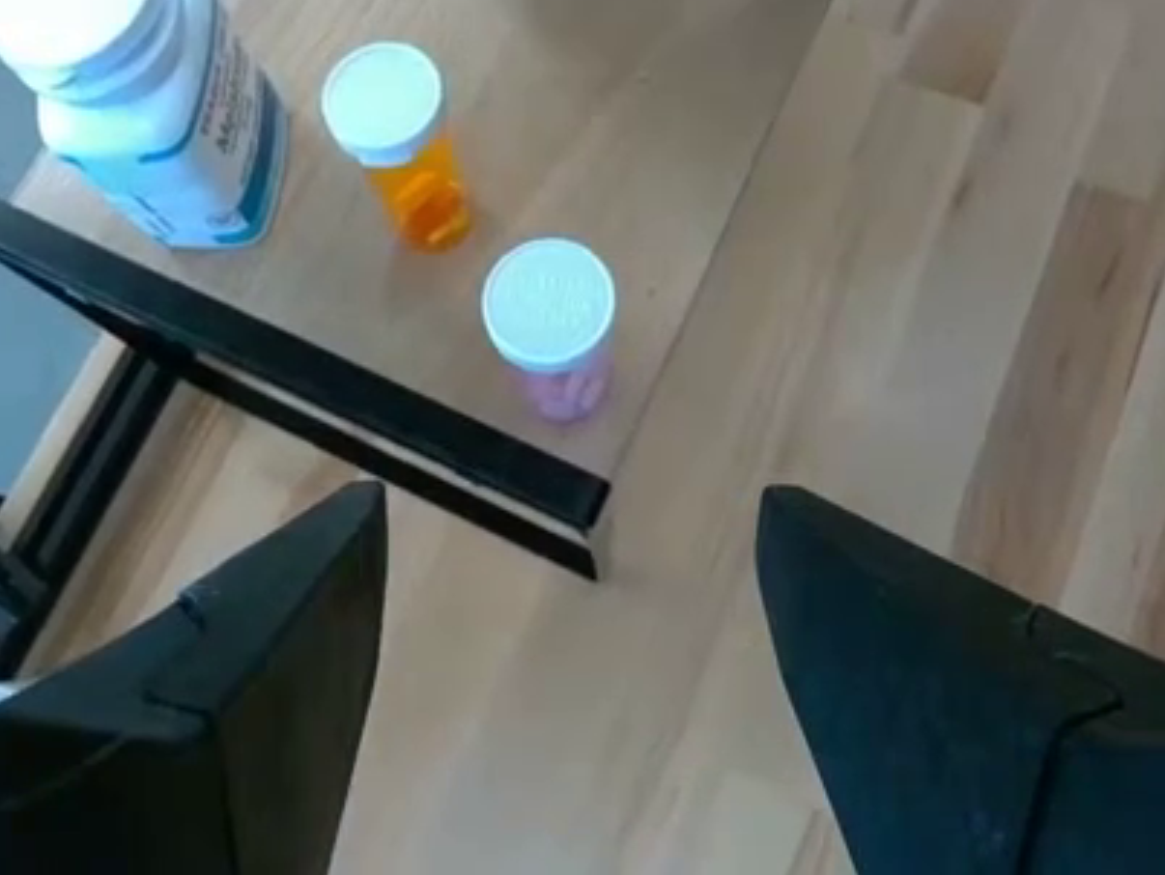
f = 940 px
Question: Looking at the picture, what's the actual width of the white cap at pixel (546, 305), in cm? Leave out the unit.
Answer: 2.6

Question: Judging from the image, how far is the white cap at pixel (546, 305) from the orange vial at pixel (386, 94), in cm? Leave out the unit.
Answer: 6.0

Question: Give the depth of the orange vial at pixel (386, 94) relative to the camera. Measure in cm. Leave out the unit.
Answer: 20.2

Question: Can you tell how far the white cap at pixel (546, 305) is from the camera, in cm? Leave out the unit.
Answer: 18.5

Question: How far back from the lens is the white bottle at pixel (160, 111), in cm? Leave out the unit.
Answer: 20.6

